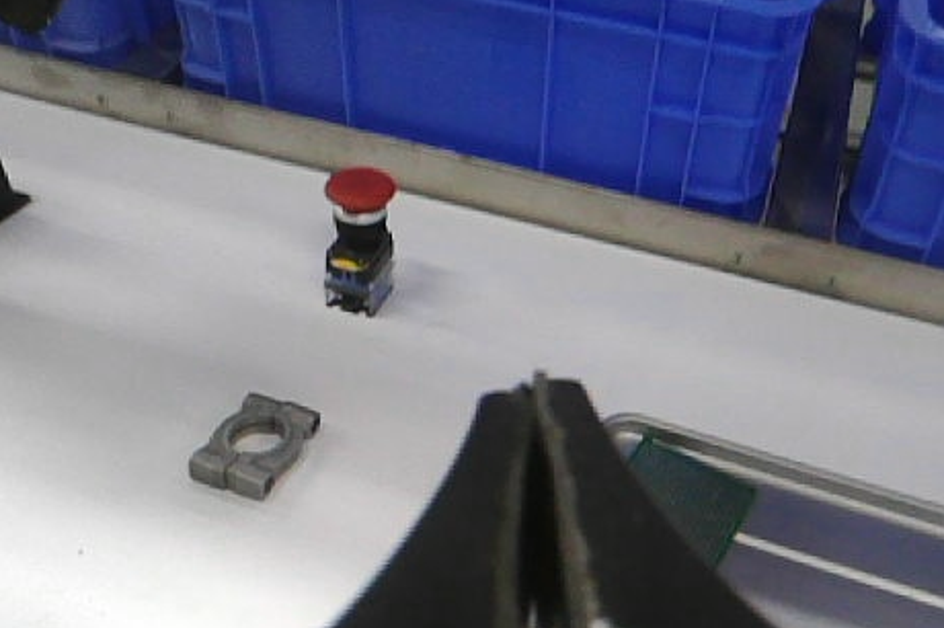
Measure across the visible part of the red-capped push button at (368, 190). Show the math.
Actual size: about 3.8 cm
Edges: (325, 190), (397, 190)
Size in pixels = 397 - 325 = 72 px
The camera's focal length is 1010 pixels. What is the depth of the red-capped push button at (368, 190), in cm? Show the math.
Distance from the camera = focal length * actual size / size in pixels = 1010 * 3.8 / 72 = 53.3 cm
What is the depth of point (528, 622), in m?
0.086
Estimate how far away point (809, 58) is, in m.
0.782
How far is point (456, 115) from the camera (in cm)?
65.6
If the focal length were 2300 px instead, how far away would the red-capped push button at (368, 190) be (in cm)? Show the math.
Distance from the camera = focal length * actual size / size in pixels = 2300 * 3.8 / 72 = 121.4 cm
